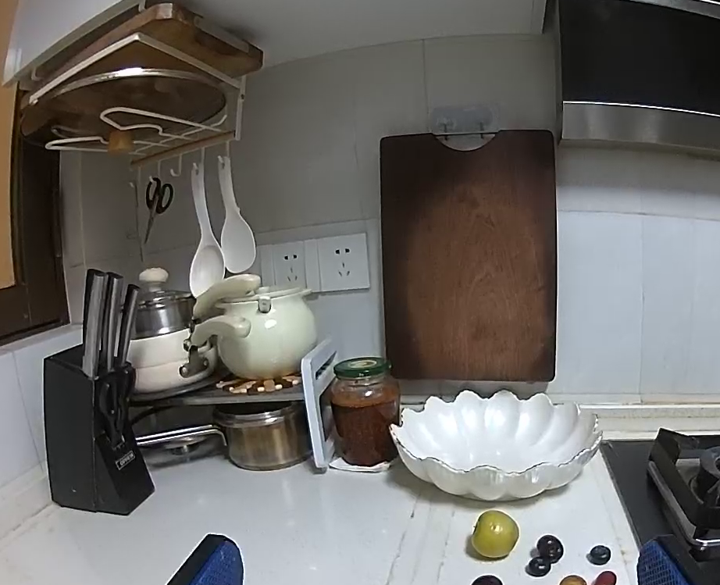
> Looking from the camera, how much further away is pixel (711, 332) than pixel (131, 48)?
14.4 centimetres
> Estimate how far from the lens pixel (276, 580) is.
41.5 centimetres
> Can you tell how far pixel (360, 54) is from the camera?
75.7 centimetres
> Which is closer: pixel (101, 380), pixel (636, 272)?
Pixel (101, 380)
> Give me the range from the camera to pixel (707, 369).
63.9 centimetres
> So how far is pixel (707, 369) from pixel (276, 580)?
72.7 centimetres
> Between pixel (360, 54) and pixel (101, 380), what's the distance?
63.6 centimetres
